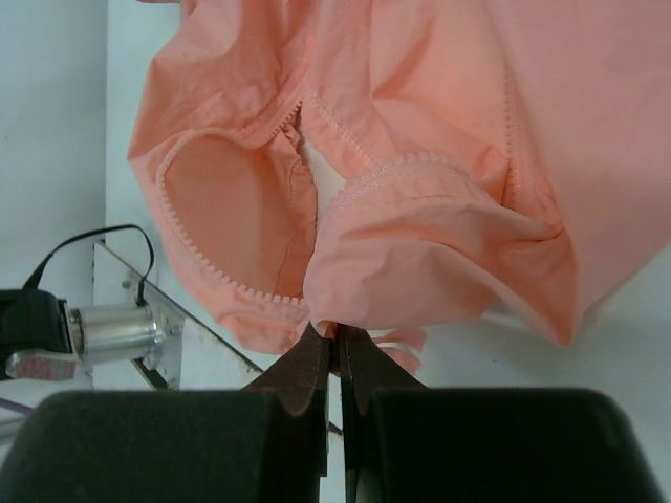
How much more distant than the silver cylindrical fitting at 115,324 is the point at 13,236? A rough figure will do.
23 cm.
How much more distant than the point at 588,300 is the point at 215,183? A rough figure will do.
8 cm.
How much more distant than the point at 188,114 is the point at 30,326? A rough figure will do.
15 cm.
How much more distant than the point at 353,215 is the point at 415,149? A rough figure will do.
7 cm.
